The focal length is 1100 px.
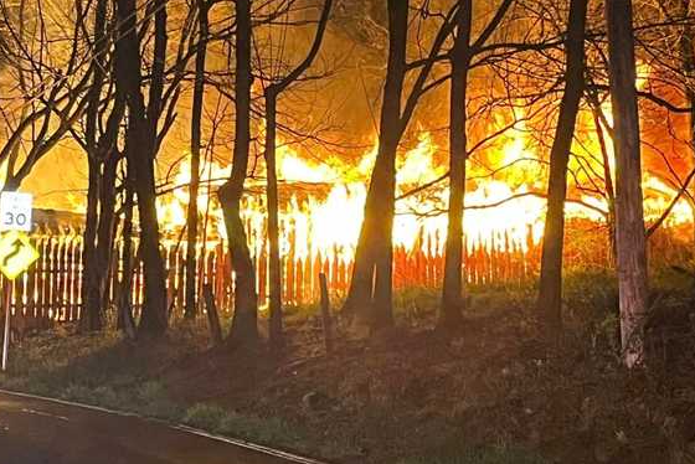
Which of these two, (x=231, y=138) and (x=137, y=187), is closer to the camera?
(x=137, y=187)

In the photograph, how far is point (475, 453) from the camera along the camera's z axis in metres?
11.0

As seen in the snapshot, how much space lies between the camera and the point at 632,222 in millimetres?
11172

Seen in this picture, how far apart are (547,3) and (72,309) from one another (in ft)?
57.6

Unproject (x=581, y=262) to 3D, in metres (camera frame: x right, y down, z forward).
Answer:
(4.18, 0.54, 19.62)

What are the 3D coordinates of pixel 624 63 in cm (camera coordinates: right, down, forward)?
(289, -175, 1142)

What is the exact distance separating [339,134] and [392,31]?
9702mm

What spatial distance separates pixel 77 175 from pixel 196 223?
1536 centimetres

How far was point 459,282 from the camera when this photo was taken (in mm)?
15334

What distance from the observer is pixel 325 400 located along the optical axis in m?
14.7

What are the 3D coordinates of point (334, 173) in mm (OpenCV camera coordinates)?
(-323, -1463, 27253)

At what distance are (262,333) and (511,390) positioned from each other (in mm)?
8314

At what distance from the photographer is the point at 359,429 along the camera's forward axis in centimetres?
1307

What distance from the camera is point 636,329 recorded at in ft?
35.6

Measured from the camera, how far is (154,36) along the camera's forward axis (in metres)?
24.0

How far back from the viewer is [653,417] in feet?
32.3

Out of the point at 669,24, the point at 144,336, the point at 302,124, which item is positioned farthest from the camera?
the point at 302,124

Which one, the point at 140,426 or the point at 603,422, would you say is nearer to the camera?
the point at 603,422

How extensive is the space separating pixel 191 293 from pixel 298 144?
192 inches

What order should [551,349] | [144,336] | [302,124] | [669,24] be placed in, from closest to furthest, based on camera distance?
[551,349] < [669,24] < [144,336] < [302,124]

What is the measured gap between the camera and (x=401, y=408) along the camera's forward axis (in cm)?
1327

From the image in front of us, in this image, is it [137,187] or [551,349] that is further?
[137,187]

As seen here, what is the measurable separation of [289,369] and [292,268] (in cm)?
765
